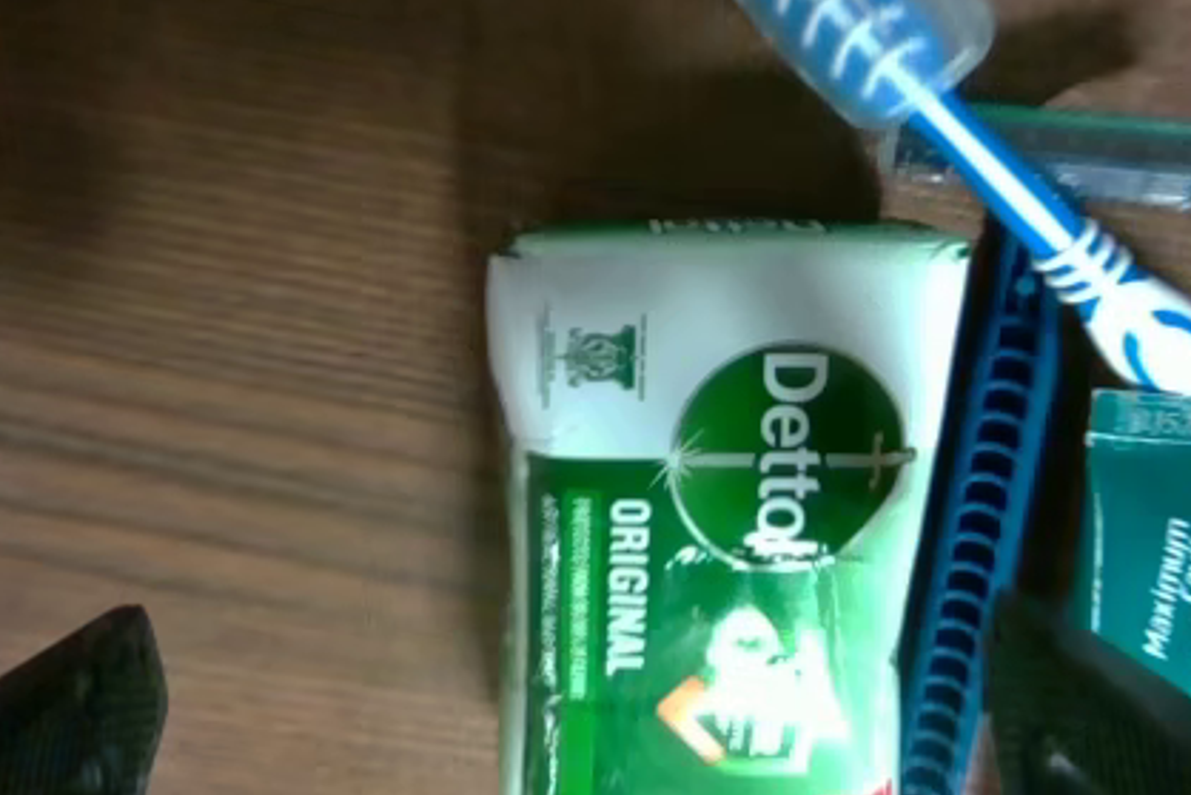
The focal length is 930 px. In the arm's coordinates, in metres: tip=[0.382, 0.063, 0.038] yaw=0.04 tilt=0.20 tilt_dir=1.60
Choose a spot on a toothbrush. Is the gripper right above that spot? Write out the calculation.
Toothbrush: pixel (870, 32)
Where the gripper would land: (535, 567)
Offset right in the picture ~ 0.038 m
Offset up in the picture ~ 0.064 m
Picture right, in the arm's axes = (cos(yaw), sin(yaw)) = (cos(0.04), sin(0.04)) = (0.999, 0.040)
Picture up, in the arm's axes = (-sin(yaw), cos(yaw)) = (-0.040, 0.999)
Move = offset right * picture right + offset up * picture up = 0.038 * (0.999, 0.040) + 0.064 * (-0.040, 0.999) = (0.035, 0.065) m
New position = tip + move = (0.382, 0.063) + (0.035, 0.065) = (0.417, 0.128) m
Length of the move = sqrt(0.035**2 + 0.065**2) = 0.074 m
Lined up (within 0.02 m)? 0.074 >= 0.02, so no
